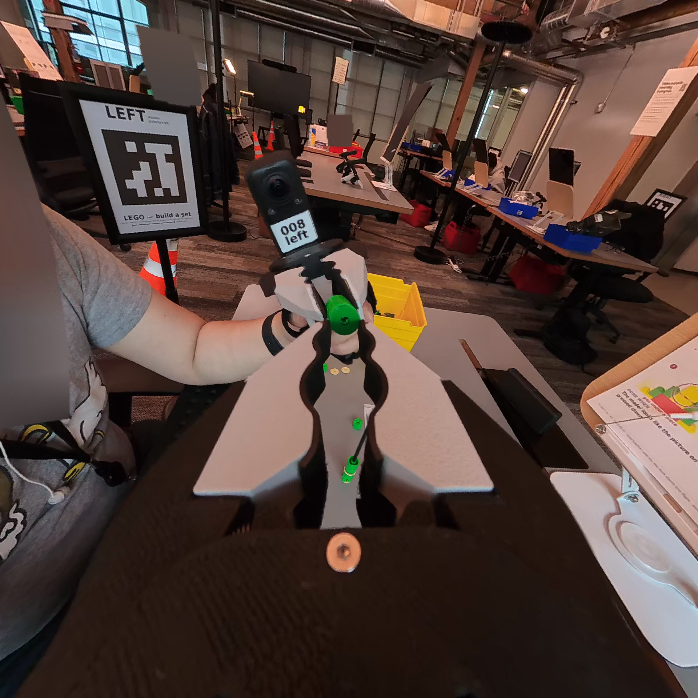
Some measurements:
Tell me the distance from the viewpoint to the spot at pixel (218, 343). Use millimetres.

The depth is 437 millimetres.

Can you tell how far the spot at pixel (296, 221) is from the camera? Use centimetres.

The spot at pixel (296, 221) sits about 27.7 centimetres away.

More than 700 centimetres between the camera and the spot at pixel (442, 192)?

No.

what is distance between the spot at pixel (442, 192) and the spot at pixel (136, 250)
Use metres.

That's roughly 3.928 metres.

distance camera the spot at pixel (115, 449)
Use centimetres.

It's about 41.4 centimetres away.

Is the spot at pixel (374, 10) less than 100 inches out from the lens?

No.

